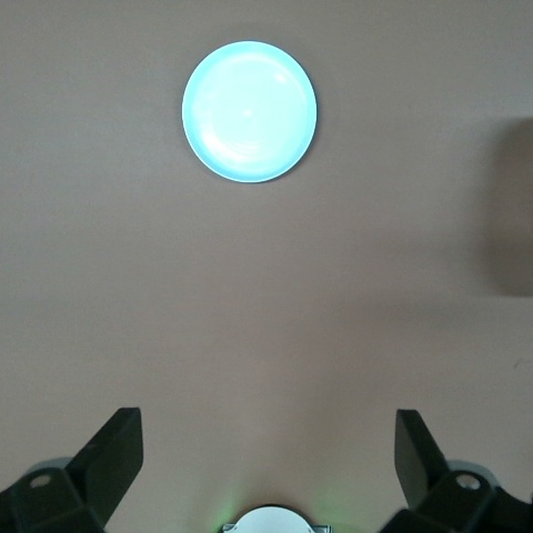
**Question:** Does the photo show a blue plate?
**Answer:** Yes.

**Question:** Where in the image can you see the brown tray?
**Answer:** I don't see any brown tray in this image.

